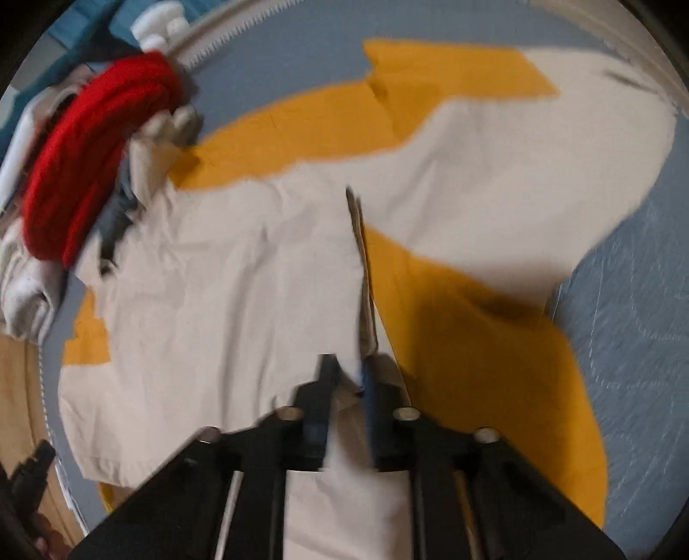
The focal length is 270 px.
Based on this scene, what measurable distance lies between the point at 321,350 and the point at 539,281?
0.125 meters

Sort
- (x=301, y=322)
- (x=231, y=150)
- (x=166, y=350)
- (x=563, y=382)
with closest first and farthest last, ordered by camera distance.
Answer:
(x=563, y=382) < (x=301, y=322) < (x=166, y=350) < (x=231, y=150)

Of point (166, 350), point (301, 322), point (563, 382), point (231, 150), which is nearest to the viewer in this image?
point (563, 382)

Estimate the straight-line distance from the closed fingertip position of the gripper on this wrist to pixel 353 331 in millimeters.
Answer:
19

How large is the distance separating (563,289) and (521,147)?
9.2 centimetres

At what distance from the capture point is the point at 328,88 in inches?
8.94

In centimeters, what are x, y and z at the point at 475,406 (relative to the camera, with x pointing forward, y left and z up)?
(10.8, -6.2, -5.5)

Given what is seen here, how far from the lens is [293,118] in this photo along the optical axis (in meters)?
0.218

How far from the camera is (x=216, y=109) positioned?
12.56 inches

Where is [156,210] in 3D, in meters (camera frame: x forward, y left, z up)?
(0.220, 0.198, 0.084)

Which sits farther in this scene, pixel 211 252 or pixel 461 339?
pixel 211 252

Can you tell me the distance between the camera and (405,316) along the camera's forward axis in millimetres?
133

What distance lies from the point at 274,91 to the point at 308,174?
20.4 cm

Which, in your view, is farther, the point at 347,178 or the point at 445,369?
the point at 347,178

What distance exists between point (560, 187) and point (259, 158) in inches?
9.40

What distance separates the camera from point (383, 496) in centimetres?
11.3

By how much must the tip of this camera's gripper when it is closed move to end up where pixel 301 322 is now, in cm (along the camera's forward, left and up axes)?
(2.7, 2.7, 1.8)

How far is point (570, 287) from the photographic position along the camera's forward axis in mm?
116

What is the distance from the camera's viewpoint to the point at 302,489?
0.127 m

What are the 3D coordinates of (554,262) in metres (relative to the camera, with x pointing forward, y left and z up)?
(0.108, -0.111, 0.015)

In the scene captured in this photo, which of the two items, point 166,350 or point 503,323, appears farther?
point 166,350

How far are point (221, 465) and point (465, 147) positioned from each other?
19.0cm

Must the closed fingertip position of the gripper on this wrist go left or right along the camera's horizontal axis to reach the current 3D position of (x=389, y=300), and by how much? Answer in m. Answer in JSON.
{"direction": "right", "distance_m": 0.022}

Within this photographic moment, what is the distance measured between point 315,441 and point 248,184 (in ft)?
0.676

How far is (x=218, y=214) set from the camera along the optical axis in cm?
20.9

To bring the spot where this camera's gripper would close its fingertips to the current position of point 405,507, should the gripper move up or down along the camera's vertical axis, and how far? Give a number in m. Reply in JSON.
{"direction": "down", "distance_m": 0.082}

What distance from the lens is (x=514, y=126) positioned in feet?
0.419
